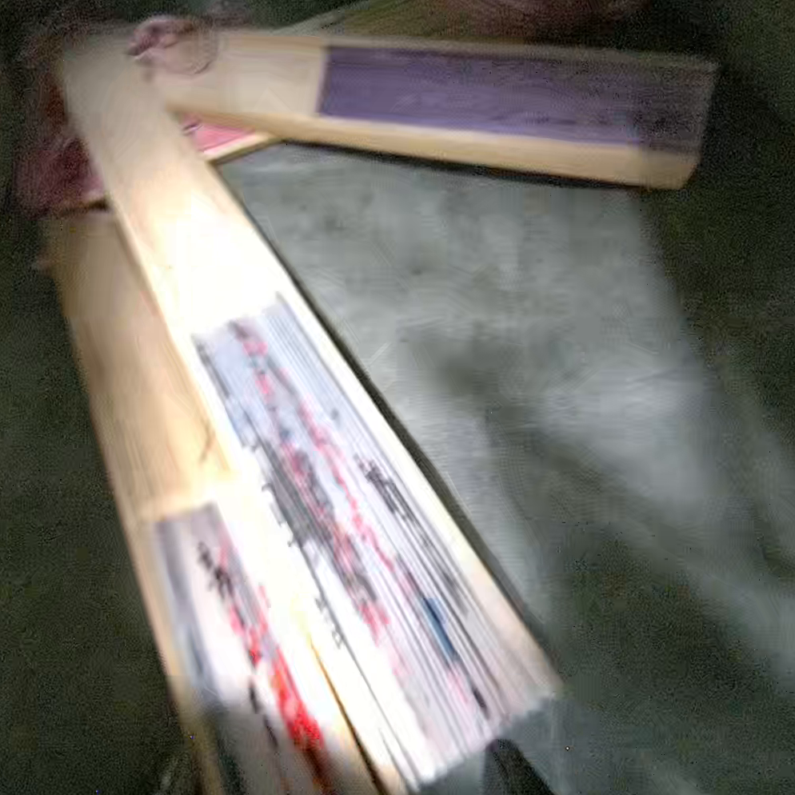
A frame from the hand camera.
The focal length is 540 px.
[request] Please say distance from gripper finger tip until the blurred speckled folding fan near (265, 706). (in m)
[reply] 0.014
